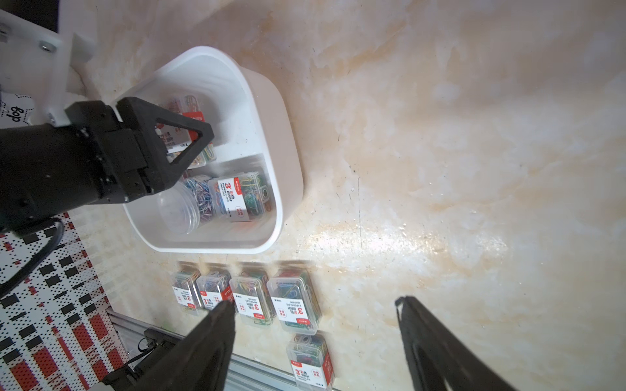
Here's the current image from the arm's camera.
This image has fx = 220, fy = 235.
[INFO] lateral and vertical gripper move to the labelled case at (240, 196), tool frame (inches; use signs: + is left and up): 3, -1
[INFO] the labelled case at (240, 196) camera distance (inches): 10
